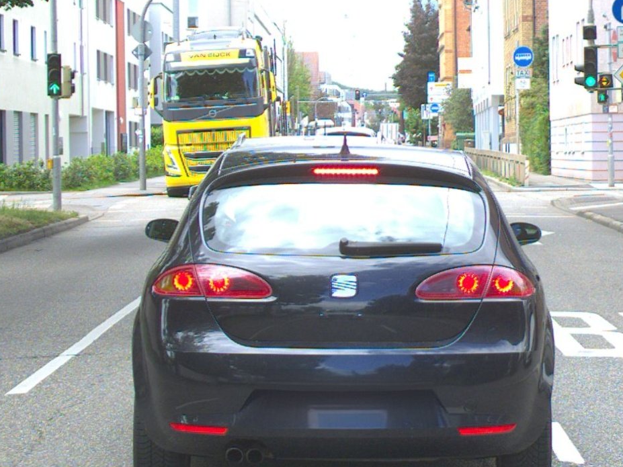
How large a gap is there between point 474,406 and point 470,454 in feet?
0.68

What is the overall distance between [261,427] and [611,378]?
6.00m

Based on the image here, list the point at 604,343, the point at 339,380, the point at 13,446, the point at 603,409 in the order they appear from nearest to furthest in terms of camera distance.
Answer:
1. the point at 339,380
2. the point at 13,446
3. the point at 603,409
4. the point at 604,343

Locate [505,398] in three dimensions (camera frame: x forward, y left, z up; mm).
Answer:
(8947, -752, -639)

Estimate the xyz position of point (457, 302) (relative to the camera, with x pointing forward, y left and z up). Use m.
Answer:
(8.98, -0.57, -0.26)

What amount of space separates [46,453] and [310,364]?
2.74m

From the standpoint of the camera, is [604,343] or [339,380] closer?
[339,380]

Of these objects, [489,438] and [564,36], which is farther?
[564,36]

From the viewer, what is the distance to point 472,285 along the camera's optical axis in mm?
9024

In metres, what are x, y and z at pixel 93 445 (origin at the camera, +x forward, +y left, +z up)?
(11.57, 1.09, -1.05)

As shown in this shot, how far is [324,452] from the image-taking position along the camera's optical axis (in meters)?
8.84

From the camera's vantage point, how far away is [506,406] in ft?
29.4

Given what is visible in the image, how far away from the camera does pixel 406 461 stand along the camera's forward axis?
350 inches

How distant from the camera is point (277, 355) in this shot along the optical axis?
891 cm

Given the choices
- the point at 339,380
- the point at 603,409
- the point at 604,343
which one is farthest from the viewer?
the point at 604,343

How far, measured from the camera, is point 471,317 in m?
8.97

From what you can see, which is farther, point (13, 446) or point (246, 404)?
point (13, 446)

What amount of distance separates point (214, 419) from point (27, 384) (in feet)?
18.9

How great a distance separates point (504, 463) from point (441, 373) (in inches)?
16.9

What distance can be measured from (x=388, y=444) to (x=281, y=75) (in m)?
45.7

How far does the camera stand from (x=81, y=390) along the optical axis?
14.0 meters

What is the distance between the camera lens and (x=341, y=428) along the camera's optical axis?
8831 millimetres

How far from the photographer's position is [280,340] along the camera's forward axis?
895cm
